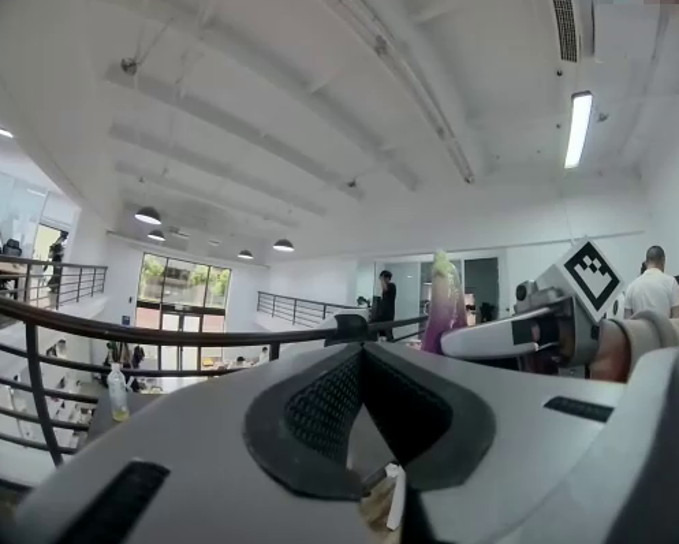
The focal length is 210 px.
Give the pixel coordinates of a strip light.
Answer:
(577,126)

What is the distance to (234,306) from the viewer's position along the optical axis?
7852 millimetres

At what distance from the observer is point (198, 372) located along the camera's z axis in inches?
41.62

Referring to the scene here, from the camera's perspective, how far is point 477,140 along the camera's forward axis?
7.396 feet

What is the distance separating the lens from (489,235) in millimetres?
2983

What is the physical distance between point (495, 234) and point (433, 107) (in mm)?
2376

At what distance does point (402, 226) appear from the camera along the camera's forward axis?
4308mm

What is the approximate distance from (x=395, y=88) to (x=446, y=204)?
2.474 metres

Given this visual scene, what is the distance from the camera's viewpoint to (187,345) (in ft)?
3.314

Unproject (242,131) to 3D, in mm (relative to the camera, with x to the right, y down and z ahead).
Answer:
(-1763, -2368, 2946)

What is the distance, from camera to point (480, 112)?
1.785 metres

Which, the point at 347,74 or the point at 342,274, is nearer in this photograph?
the point at 347,74

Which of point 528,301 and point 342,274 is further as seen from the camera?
point 342,274

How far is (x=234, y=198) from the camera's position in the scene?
5416 millimetres

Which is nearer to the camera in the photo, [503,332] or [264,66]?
[503,332]

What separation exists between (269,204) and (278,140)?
2.575 meters

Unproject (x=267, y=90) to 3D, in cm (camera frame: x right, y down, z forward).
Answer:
(-109.5, -247.8, 216.8)

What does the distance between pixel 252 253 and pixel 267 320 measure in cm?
266.8
